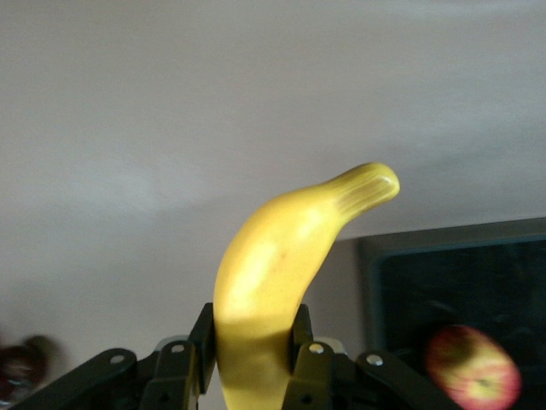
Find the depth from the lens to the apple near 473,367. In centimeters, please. ~29.3cm
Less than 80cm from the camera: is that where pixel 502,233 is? yes
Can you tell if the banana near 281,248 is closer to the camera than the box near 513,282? yes
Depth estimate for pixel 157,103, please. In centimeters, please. ~34.3cm
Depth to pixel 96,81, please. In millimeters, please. ~342mm
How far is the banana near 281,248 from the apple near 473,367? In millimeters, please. ~273mm
